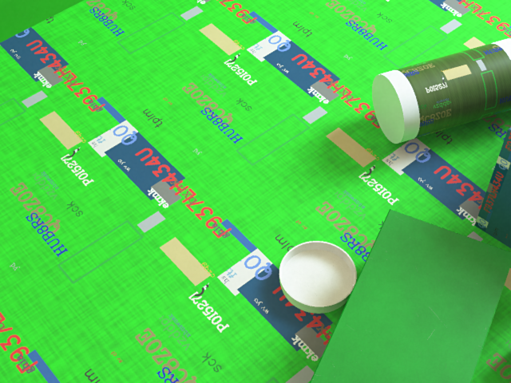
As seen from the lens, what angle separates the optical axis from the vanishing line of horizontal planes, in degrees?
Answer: 53
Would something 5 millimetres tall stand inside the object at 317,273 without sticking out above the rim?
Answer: Yes.
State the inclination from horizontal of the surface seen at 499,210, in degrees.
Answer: 90
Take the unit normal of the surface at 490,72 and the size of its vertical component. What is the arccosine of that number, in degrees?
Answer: 27
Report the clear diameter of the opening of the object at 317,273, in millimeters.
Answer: 60
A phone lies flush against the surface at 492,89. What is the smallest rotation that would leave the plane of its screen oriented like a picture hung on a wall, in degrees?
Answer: 35
